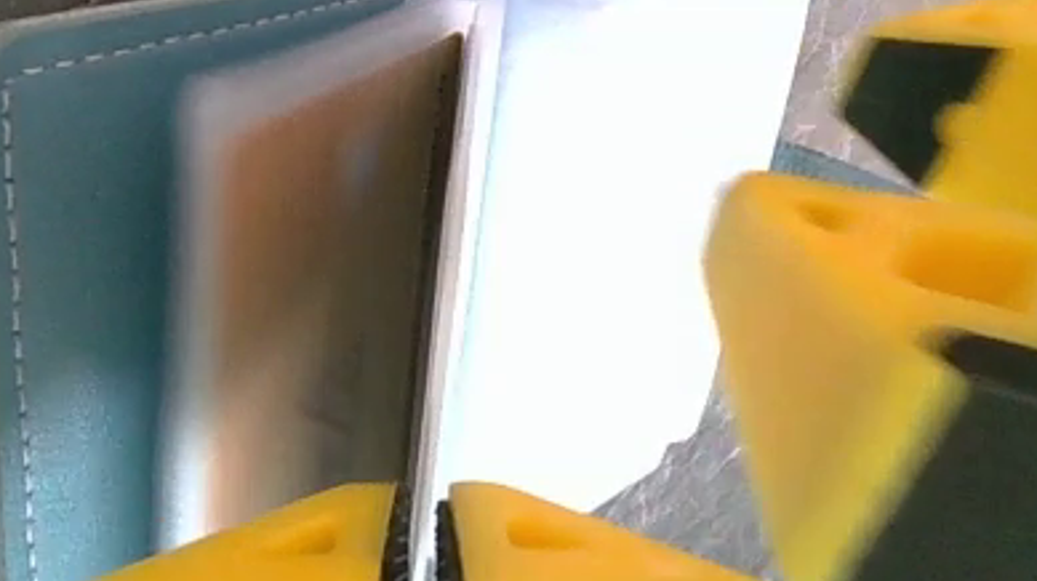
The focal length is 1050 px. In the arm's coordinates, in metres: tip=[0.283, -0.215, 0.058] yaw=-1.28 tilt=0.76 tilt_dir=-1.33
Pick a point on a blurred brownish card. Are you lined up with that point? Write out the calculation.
Blurred brownish card: pixel (302, 273)
Spot straight below the gripper: (191, 336)
Gap right in the image ≈ 0.017 m
Gap up in the image ≈ 0.000 m
Image right, in the arm's axes = (cos(yaw), sin(yaw)) = (cos(-1.28), sin(-1.28)) = (0.287, -0.958)
Image up, in the arm's axes = (-sin(yaw), cos(yaw)) = (0.958, 0.287)
Move = gap right · image right + gap up · image up = 0.017 · (0.287, -0.958) + 0.000 · (0.958, 0.287) = (0.005, -0.016) m
Goal = tip + move = (0.283, -0.215) + (0.005, -0.016) = (0.288, -0.231) m
Distance to move = √(0.005² + (-0.016)²) = 0.017 m
Lined up (within 0.02 m)? 0.017 < 0.02, so yes
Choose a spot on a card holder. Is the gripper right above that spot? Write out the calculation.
Card holder: pixel (62, 273)
Spot straight below the gripper: (191, 336)
Gap right in the image ≈ -0.012 m
Gap up in the image ≈ 0.014 m
Image right, in the arm's axes = (cos(yaw), sin(yaw)) = (cos(-1.28), sin(-1.28)) = (0.287, -0.958)
Image up, in the arm's axes = (-sin(yaw), cos(yaw)) = (0.958, 0.287)
Move = gap right · image right + gap up · image up = -0.012 · (0.287, -0.958) + 0.014 · (0.958, 0.287) = (0.010, 0.016) m
Goal = tip + move = (0.283, -0.215) + (0.010, 0.016) = (0.293, -0.199) m
Distance to move = √(0.010² + 0.016²) = 0.019 m
Lined up (within 0.02 m)? 0.019 < 0.02, so yes
